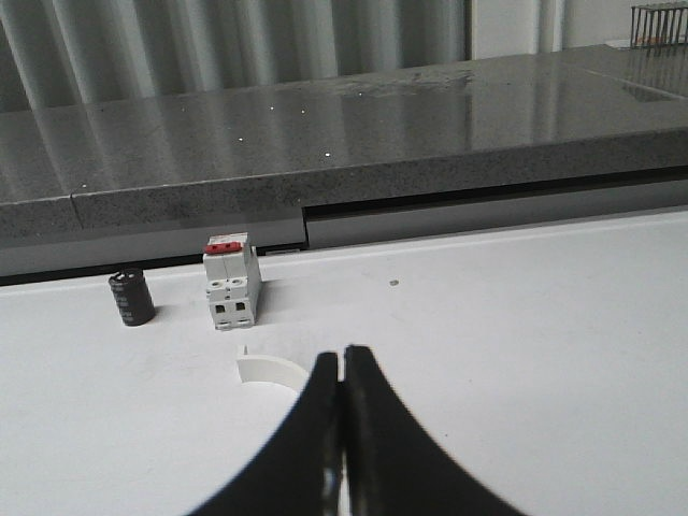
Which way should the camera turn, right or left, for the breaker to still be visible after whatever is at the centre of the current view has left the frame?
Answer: left
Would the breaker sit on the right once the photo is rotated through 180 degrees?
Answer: yes
